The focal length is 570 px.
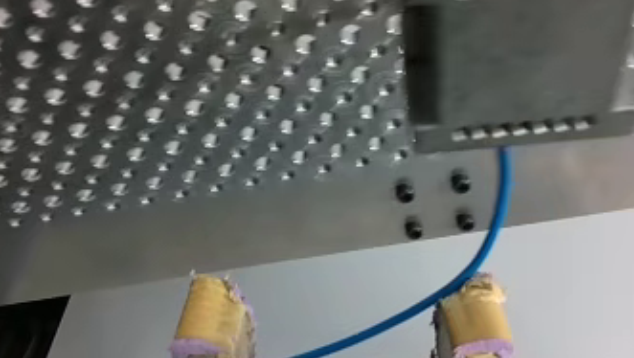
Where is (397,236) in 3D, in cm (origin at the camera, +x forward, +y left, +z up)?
(32.8, -4.6, -3.3)

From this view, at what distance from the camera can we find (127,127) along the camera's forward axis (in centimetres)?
28.2

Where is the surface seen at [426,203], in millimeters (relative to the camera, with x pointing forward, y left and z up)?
(310, -59, -13)

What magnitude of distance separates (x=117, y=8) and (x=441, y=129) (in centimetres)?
17.4

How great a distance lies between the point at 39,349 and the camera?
95.3cm

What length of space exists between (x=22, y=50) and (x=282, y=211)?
0.469 ft

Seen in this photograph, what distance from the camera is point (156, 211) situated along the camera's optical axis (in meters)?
0.320

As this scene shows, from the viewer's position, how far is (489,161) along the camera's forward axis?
28.9 centimetres

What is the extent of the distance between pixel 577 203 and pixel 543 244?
0.554 m

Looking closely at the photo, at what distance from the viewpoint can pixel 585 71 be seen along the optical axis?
107 millimetres

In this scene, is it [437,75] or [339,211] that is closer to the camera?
[437,75]

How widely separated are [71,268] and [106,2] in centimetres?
18.3

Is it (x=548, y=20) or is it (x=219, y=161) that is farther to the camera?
(x=219, y=161)

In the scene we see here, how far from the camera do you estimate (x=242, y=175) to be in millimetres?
300

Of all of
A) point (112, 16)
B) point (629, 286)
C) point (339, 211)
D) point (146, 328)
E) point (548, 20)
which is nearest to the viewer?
point (548, 20)

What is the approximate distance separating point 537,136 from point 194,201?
0.746ft

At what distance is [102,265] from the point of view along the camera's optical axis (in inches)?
13.89

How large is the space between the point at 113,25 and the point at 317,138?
0.102 m

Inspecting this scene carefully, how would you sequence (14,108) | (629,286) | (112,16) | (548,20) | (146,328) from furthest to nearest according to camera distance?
(146,328)
(629,286)
(14,108)
(112,16)
(548,20)

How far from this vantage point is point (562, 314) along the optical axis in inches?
29.09

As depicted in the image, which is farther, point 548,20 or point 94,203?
point 94,203

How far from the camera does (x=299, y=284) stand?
33.31 inches

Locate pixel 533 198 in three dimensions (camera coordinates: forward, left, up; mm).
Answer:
(304, -115, -10)
